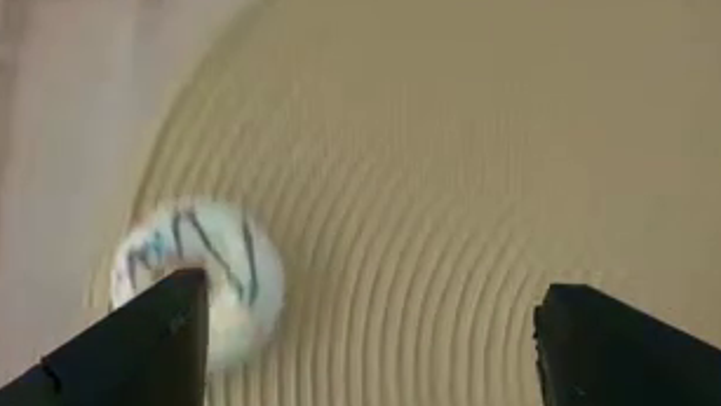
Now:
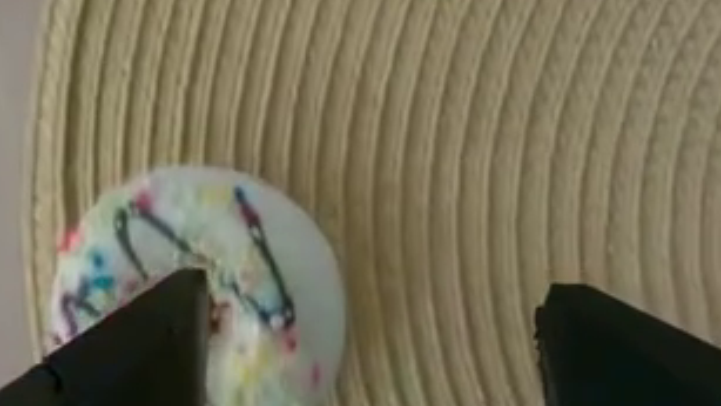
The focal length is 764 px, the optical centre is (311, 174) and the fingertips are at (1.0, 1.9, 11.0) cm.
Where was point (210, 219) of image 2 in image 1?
[224, 231]
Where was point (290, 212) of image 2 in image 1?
[267, 240]
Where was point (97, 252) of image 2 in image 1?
[158, 231]
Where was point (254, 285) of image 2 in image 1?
[239, 271]
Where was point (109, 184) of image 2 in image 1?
[163, 200]
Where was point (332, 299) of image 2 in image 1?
[277, 293]
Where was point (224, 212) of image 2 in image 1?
[233, 229]
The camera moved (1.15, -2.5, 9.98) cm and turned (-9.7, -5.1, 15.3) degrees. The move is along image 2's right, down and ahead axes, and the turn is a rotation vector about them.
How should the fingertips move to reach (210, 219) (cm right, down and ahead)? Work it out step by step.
Same point in image 1: (224, 231)
Lens distortion: small
Without the rotation = (224, 231) rotated by (9.7, 5.1, -15.3) degrees = (293, 115)
Disparity in y = 115 - 219 = -104 px
Pixels from centre = 115 - 174 = -59 px
Depth = (focal length * move down - pixels from centre * move ahead) / disparity = (764 * (-2.5) - (-59) * 9.98) / (-104) = (-1910 - (-588.82)) / (-104) = -1321.18 / (-104) = 12.7 cm
Right of the camera = (x - centre x) * depth / focal length = (210 - 311) * 12.7 / 764 = -1.7 cm
Down from the camera = (y - centre y) * depth / focal length = (219 - 174) * 12.7 / 764 = 0.7 cm
From the fingertips = (right, down, depth) - fingertips = (-1.7, 0.7, 12.7) - (1.0, 1.9, 11.0) = (-2.7, -1.2, 1.7) cm
Between the fingers? no
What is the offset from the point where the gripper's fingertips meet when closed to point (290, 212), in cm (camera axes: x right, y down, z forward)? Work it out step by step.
Same point in image 1: (267, 240)
Lens distortion: small
Without the rotation = (267, 240) rotated by (9.7, 5.1, -15.3) degrees = (336, 112)
Disparity in y = 112 - 212 = -100 px
Pixels from centre = 112 - 174 = -62 px
Depth = (focal length * move down - pixels from centre * move ahead) / disparity = (764 * (-2.5) - (-62) * 9.98) / (-100) = (-1910 - (-618.76)) / (-100) = -1291.24 / (-100) = 12.9 cm
Right of the camera = (x - centre x) * depth / focal length = (290 - 311) * 12.9 / 764 = -0.4 cm
Down from the camera = (y - centre y) * depth / focal length = (212 - 174) * 12.9 / 764 = 0.6 cm
From the fingertips = (right, down, depth) - fingertips = (-0.4, 0.6, 12.9) - (1.0, 1.9, 11.0) = (-1.4, -1.3, 1.9) cm
Between the fingers? no
